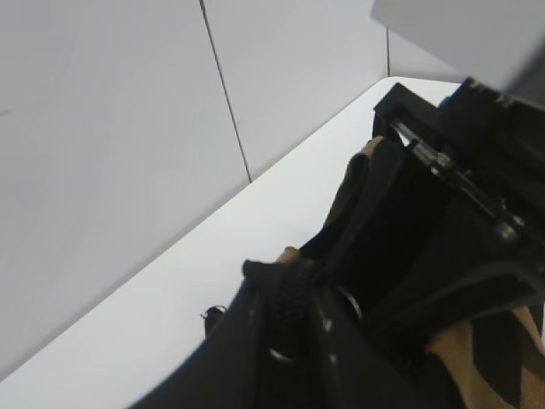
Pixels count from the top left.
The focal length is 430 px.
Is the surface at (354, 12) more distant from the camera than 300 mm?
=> yes
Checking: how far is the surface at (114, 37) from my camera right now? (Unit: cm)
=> about 41.5 cm
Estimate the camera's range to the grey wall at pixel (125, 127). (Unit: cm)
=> about 45.1 cm
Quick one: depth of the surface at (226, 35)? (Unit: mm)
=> about 510 mm
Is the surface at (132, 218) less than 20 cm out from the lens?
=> no
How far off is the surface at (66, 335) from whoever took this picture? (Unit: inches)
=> about 18.0 in
